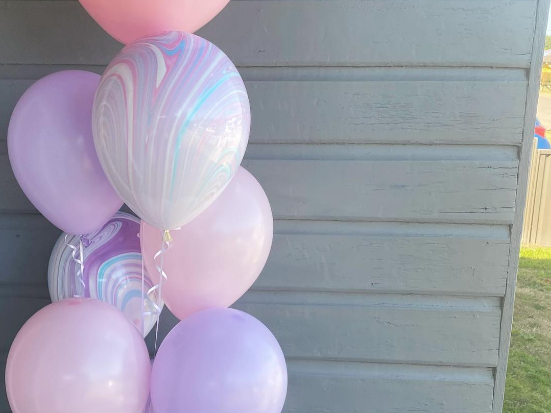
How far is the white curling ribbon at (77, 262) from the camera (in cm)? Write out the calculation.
Opposite edges: (78, 237), (83, 297)
True size ≈ 12.6 cm
Size in pixels = sqrt((83 - 78)^2 + (297 - 237)^2) = 60 px
Focal length ≈ 650 px
Depth = focal length * true size / size in pixels = 650 * 12.6 / 60 = 136.5 cm
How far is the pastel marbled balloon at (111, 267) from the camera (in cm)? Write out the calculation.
Opposite edges: (135, 217), (136, 327)
True size ≈ 23.1 cm
Size in pixels = sqrt((136 - 135)^2 + (327 - 217)^2) = 110 px
Depth = focal length * true size / size in pixels = 650 * 23.1 / 110 = 136.5 cm
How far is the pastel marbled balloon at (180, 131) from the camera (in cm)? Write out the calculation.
Opposite edges: (173, 32), (173, 229)
True size ≈ 32.5 cm
Size in pixels = 229 - 32 = 197 px
Depth = focal length * true size / size in pixels = 650 * 32.5 / 197 = 107.2 cm
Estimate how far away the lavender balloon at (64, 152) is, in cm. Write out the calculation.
Opposite edges: (51, 74), (81, 236)
True size ≈ 31.4 cm
Size in pixels = sqrt((81 - 51)^2 + (236 - 74)^2) = 165 px
Depth = focal length * true size / size in pixels = 650 * 31.4 / 165 = 123.7 cm
